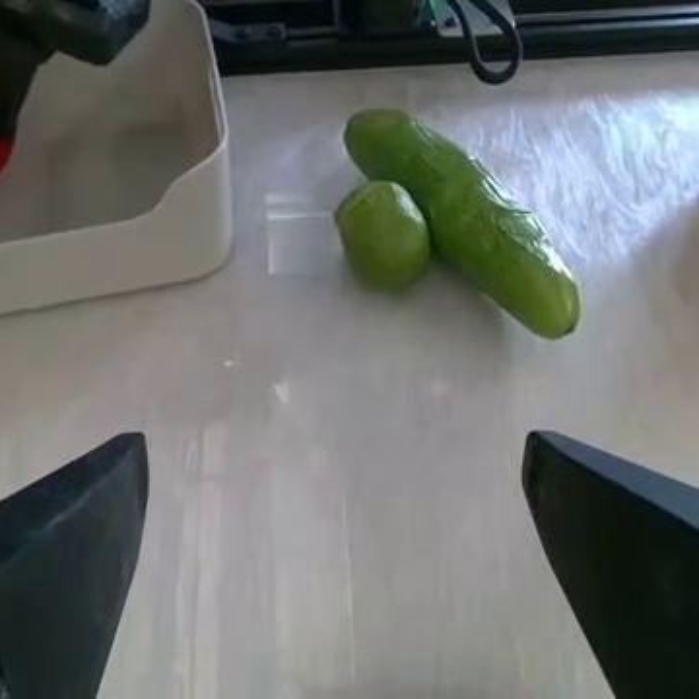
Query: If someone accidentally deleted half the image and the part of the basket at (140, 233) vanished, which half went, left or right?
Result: Left.
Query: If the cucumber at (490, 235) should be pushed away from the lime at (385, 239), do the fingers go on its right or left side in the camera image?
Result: Left.
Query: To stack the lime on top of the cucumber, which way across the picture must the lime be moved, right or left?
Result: Right.
